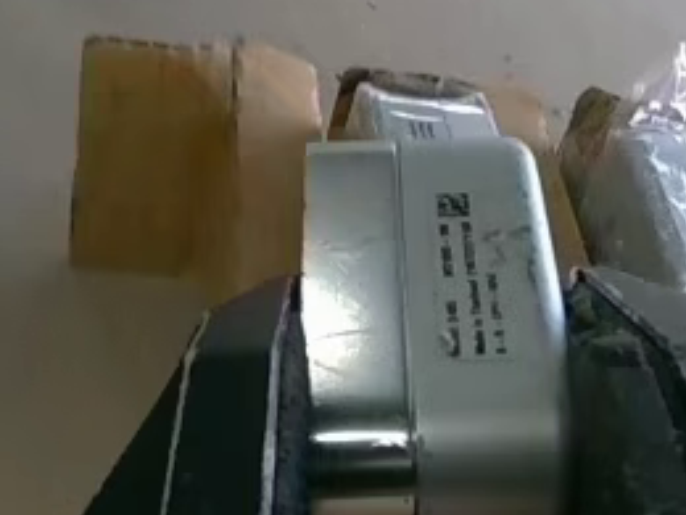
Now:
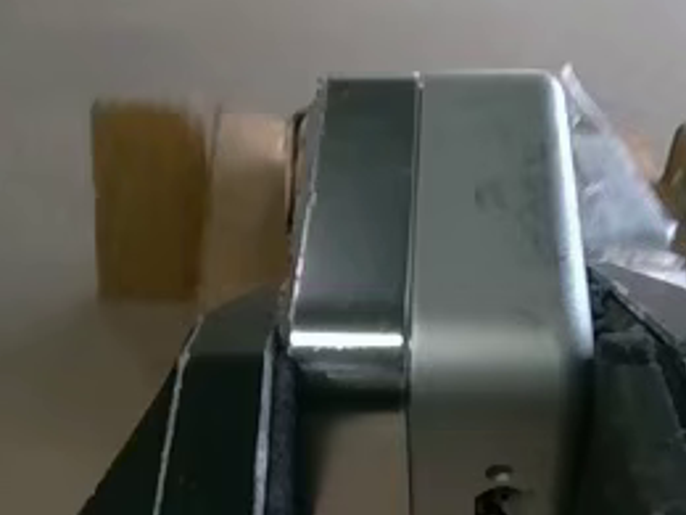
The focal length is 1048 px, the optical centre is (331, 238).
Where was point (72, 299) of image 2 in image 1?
[34, 255]
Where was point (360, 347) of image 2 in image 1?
moved
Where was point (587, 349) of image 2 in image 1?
on the gripper
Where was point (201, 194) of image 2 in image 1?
[216, 161]
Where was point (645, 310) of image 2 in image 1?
on the gripper
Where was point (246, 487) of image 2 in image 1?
on the gripper
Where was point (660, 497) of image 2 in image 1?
on the gripper
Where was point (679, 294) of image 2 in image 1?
on the gripper
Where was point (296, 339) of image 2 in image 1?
on the gripper
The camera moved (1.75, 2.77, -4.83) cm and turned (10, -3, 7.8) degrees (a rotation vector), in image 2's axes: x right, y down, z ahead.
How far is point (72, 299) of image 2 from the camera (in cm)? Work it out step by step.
Same point in image 1: (34, 255)
Lens distortion: small
Without the rotation = (34, 255) rotated by (-10, 3, -7.8) degrees = (104, 476)
Parallax in y = 476 − 299 = 177 px
Pixels from centre = 476 − 238 = 238 px
Depth = (focal length × move down − pixels from centre × move ahead) ÷ parallax = (1048 × 2.77 − 238 × (-4.83)) ÷ 177 = (2902.96 − (-1149.54)) ÷ 177 = 4052.5 ÷ 177 = 22.9 cm
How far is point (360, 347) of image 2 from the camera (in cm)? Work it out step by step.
Same point in image 1: it moved, so can't triangulate
Estimated depth ≈ 7.8 cm
